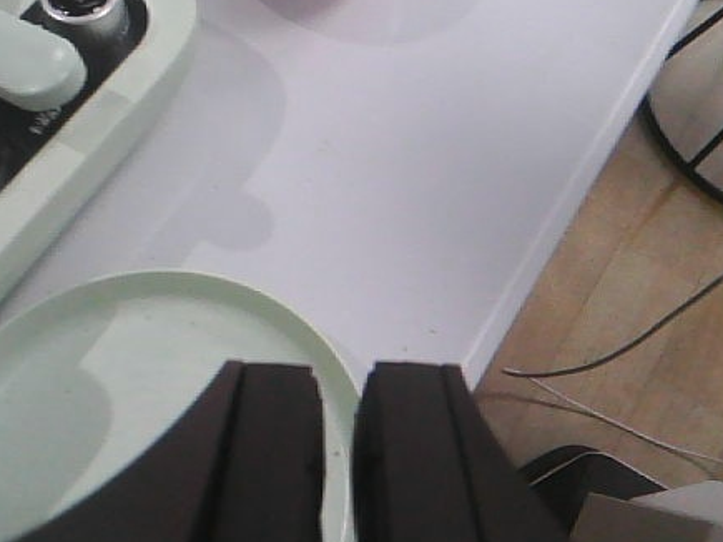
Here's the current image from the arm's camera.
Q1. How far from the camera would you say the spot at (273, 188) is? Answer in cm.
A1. Maybe 39.7 centimetres.

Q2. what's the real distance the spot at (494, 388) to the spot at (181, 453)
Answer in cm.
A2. They're about 117.5 centimetres apart.

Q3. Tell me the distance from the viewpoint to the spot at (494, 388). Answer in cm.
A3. Roughly 123.3 centimetres.

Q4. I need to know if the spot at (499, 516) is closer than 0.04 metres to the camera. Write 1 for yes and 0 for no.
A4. 0

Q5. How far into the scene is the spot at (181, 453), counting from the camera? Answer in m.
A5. 0.088 metres, roughly.

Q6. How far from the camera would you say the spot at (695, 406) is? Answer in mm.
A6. 1254 millimetres.

